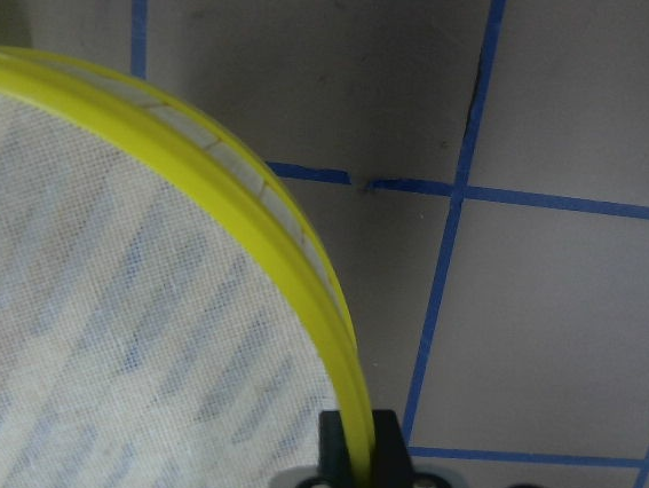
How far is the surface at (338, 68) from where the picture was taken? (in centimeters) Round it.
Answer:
36 centimeters.
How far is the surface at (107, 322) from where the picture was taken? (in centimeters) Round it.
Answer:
16 centimeters.
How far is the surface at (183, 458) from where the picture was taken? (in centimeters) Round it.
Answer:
17 centimeters.
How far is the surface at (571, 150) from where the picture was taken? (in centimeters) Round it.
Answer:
40 centimeters.
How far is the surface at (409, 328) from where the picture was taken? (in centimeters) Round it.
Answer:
43 centimeters.
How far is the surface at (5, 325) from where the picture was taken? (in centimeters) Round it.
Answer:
16 centimeters.
